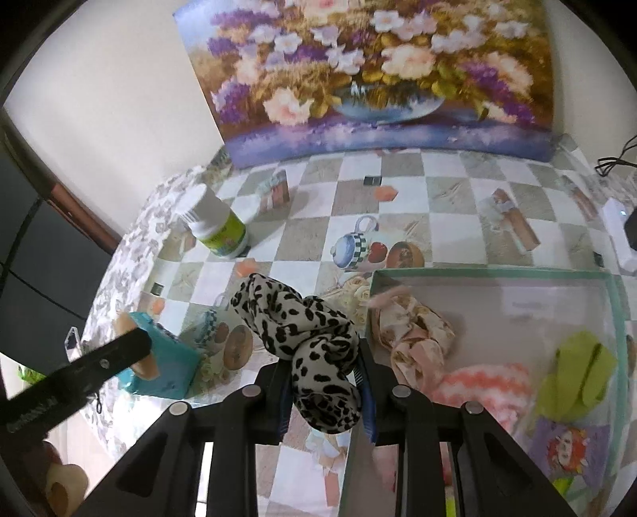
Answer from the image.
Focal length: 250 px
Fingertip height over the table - 0.095 metres.
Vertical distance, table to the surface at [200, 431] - 0.161 metres.
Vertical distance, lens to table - 0.221 metres.
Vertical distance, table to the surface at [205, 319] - 0.000 metres.
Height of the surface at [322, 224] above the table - 0.000 metres.
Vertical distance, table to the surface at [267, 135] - 0.052 metres.
